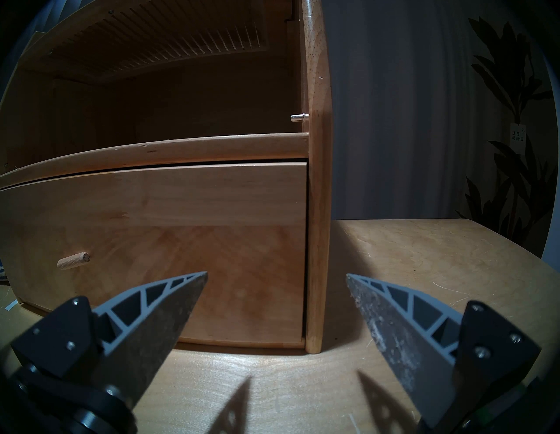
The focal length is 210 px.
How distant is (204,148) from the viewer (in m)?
0.123

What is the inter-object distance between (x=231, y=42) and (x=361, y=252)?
37.2cm

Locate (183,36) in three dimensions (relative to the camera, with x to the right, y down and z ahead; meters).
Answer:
(-0.126, -0.241, 0.245)

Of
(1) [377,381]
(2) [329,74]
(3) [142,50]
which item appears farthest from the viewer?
(3) [142,50]

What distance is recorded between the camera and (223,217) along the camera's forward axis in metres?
0.132

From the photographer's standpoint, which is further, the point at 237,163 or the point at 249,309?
the point at 249,309

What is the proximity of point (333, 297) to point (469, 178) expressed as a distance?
1289 millimetres

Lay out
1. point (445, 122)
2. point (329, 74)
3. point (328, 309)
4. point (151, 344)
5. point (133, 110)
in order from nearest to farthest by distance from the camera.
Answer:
1. point (151, 344)
2. point (329, 74)
3. point (328, 309)
4. point (133, 110)
5. point (445, 122)

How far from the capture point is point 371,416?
0.367 feet

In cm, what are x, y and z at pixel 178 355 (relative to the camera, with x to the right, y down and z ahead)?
(-8.3, 11.9, 16.4)

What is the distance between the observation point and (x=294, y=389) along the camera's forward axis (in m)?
0.138

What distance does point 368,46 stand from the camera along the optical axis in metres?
0.846

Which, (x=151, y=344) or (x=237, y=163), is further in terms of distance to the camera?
(x=237, y=163)

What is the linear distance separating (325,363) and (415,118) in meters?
1.153

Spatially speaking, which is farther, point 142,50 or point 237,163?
point 142,50

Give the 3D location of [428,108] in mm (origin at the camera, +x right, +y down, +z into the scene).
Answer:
(738, -520, 914)

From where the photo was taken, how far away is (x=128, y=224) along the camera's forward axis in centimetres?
13.6

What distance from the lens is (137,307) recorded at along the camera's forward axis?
7.1 cm

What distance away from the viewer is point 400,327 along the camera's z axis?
68mm

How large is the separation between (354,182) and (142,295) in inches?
41.40

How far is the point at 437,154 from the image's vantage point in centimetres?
97.3

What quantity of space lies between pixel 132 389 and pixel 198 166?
0.363 feet

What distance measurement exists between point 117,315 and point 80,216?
0.122m
